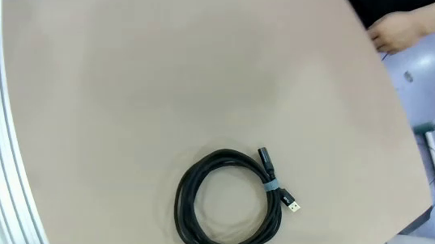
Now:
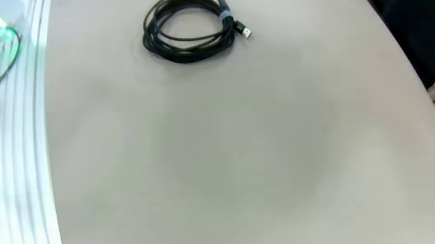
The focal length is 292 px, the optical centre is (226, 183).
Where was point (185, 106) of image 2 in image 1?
[135, 37]
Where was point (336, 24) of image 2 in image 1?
out of view
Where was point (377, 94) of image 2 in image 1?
[315, 26]
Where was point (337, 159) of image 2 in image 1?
[276, 82]
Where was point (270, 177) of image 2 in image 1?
[214, 97]
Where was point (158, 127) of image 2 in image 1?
[109, 57]
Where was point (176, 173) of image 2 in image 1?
[128, 97]
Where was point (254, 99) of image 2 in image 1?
[199, 29]
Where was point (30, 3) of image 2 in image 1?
out of view
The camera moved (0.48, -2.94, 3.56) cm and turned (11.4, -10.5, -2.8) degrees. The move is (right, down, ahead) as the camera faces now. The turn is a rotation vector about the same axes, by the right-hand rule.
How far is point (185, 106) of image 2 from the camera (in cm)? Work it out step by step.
Same point in image 1: (135, 37)
Lens distortion: too large to triangulate
Estimated depth ≈ 37.0 cm
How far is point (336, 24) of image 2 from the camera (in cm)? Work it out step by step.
Same point in image 1: out of view, so can't triangulate
Estimated depth ≈ 42.2 cm
